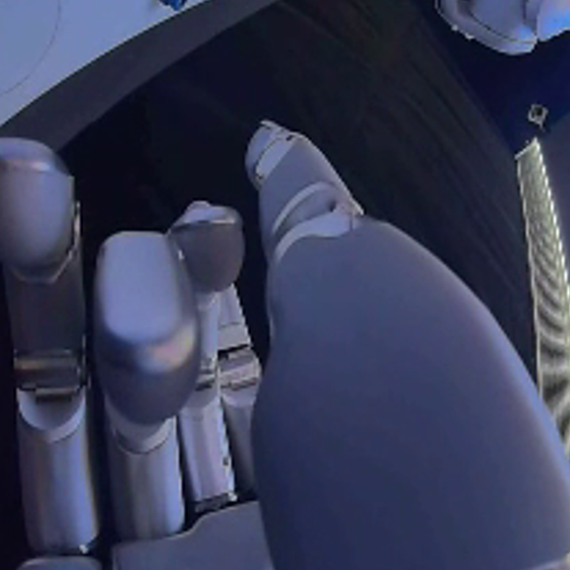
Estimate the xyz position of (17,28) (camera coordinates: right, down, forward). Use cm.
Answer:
(-14.6, -11.0, 15.2)

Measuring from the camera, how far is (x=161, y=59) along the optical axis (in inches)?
14.96

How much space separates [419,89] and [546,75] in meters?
1.235

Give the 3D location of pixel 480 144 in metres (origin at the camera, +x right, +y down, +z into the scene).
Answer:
(1.174, -0.680, 1.979)

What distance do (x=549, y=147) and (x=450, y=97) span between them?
0.937 metres

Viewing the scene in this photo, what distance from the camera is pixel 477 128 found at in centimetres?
203.6

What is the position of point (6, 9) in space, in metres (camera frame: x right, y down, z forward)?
(-0.141, -0.110, 0.136)

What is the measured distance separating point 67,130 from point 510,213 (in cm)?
227.0

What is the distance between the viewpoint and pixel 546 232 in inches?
71.71

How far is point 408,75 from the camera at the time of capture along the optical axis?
1.703 metres

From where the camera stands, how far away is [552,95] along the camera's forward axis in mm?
2079

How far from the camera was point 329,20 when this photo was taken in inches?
55.91

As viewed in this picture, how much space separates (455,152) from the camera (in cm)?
173.0

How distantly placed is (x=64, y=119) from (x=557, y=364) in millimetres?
1850

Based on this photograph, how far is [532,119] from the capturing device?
2.205 meters

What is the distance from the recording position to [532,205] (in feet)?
6.626

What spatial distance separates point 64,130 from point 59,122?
2.0 cm
